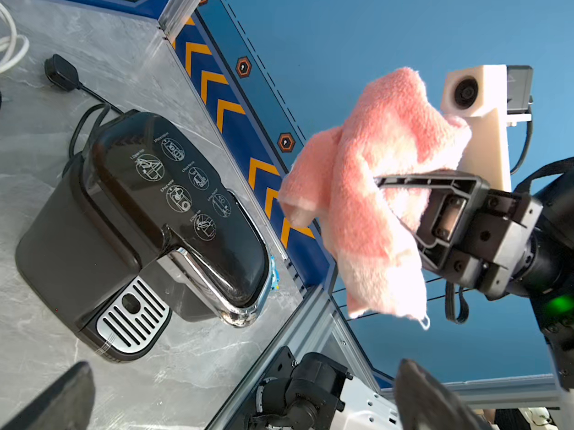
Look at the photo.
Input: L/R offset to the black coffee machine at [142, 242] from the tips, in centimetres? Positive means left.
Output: 8.3
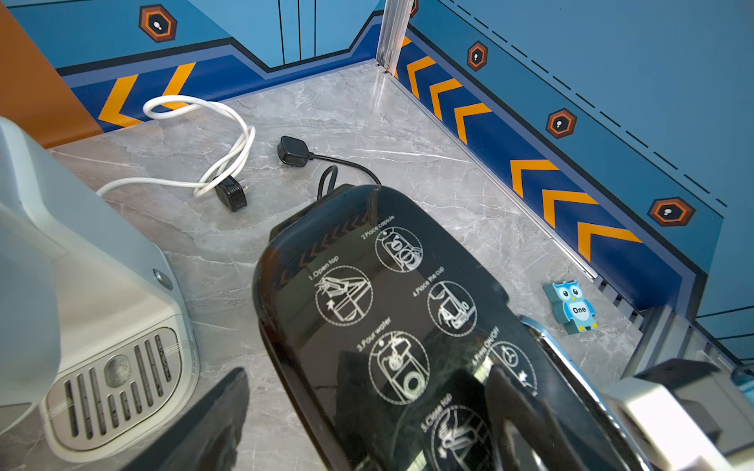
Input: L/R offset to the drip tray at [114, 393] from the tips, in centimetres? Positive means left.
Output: 23.9
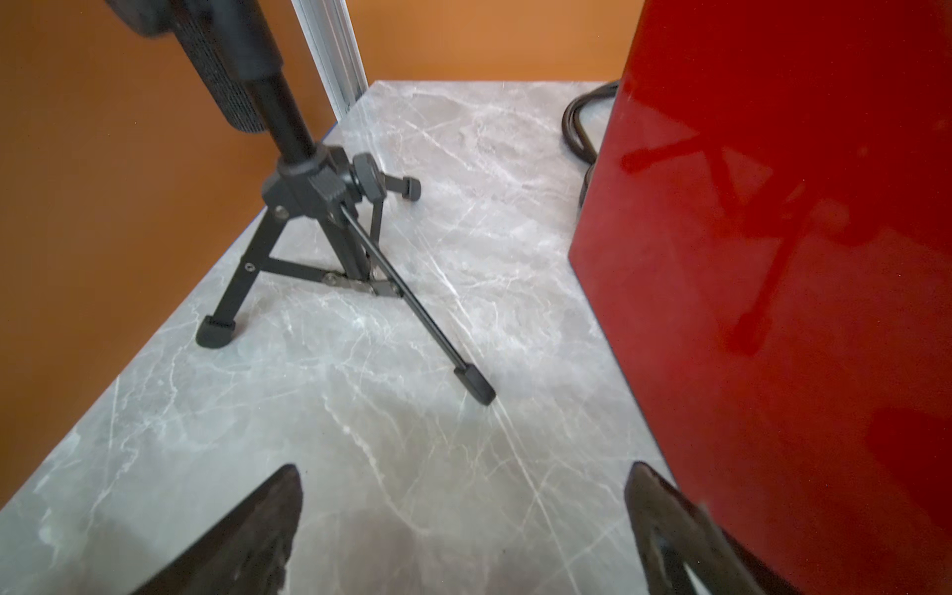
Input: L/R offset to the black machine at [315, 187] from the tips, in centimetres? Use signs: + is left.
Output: 6.1
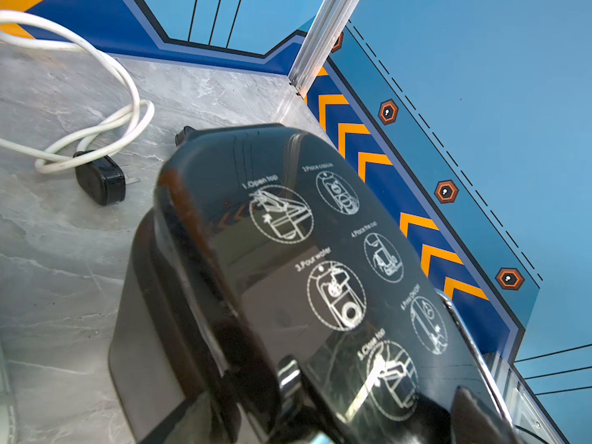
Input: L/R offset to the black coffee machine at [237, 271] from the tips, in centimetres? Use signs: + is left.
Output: 3.0
